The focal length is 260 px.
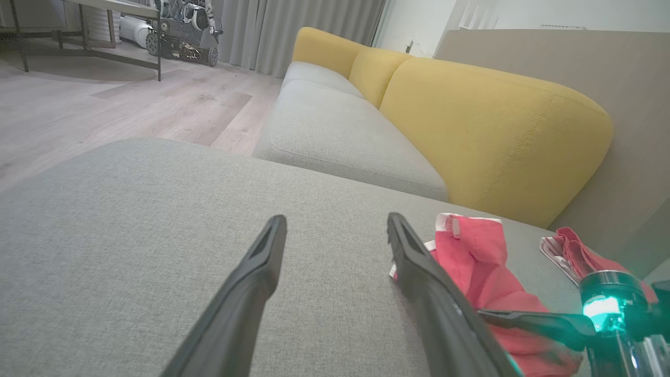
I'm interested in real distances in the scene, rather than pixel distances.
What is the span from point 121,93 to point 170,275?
1.809 metres

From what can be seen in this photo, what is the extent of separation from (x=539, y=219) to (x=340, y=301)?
788 mm

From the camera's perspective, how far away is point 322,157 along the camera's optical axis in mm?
638

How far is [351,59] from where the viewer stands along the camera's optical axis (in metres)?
2.585

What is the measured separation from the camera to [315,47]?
8.497 ft

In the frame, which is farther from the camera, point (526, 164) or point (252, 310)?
point (526, 164)

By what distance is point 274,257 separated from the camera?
8.6cm

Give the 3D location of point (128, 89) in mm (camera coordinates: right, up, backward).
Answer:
(-1278, 681, -1529)

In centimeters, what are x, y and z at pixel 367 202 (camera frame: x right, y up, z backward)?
(5.3, -0.4, -41.6)

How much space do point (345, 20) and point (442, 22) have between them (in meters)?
1.947

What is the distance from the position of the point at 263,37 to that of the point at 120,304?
377.3cm

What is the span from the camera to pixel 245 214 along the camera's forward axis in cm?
30.4

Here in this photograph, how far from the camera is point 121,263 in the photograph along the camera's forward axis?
212mm

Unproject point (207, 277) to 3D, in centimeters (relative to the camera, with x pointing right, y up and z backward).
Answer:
(-11.3, -6.9, -22.3)

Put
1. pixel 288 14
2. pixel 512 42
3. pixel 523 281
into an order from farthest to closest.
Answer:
pixel 288 14 > pixel 512 42 > pixel 523 281

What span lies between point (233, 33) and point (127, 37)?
3.737 feet

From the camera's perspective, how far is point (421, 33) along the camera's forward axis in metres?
1.964

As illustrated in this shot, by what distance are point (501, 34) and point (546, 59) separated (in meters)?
0.354

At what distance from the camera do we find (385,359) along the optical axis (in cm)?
20.8

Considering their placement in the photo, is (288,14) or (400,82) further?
(288,14)

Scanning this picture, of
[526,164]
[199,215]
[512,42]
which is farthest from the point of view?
[512,42]

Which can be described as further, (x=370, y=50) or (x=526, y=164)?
(x=370, y=50)

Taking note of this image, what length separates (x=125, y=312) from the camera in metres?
0.182
